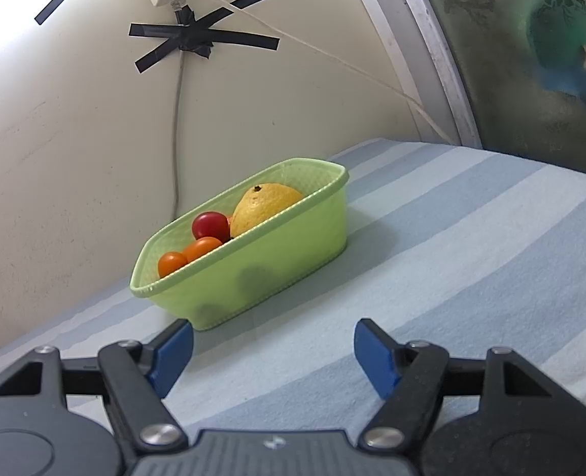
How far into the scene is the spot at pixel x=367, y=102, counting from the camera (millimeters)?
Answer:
The spot at pixel x=367, y=102 appears at a camera distance of 522 millimeters.
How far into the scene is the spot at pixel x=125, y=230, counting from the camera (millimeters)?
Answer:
The spot at pixel x=125, y=230 appears at a camera distance of 504 millimeters.
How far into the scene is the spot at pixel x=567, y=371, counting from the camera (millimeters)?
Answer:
The spot at pixel x=567, y=371 appears at a camera distance of 105 millimeters.
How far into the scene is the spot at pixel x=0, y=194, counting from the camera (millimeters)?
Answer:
The spot at pixel x=0, y=194 appears at a camera distance of 442 millimeters.
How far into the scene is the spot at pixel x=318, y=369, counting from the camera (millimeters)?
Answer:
The spot at pixel x=318, y=369 appears at a camera distance of 174 millimeters.
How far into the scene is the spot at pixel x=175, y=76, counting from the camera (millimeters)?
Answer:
The spot at pixel x=175, y=76 appears at a camera distance of 456 millimeters.
